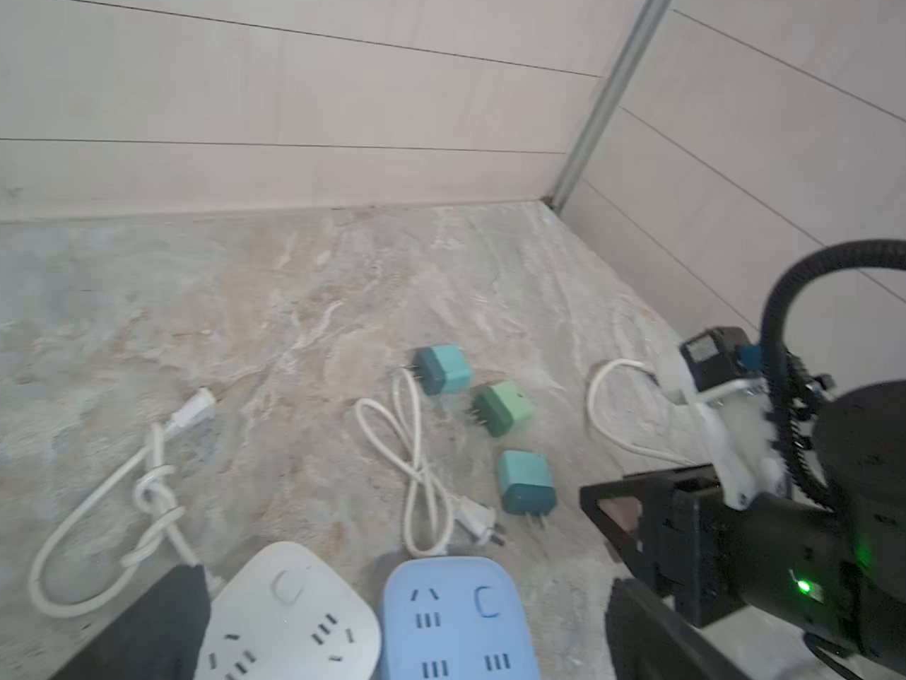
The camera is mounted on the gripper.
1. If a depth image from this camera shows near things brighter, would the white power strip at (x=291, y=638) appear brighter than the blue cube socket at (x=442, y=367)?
yes
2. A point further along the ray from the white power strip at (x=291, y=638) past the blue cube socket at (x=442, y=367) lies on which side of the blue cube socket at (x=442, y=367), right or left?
right
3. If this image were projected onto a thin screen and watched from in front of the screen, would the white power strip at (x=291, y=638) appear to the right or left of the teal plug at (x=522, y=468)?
left
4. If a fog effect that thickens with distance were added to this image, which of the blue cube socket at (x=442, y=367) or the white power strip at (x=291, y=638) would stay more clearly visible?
the white power strip
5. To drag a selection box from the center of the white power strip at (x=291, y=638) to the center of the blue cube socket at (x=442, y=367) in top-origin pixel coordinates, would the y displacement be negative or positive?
negative
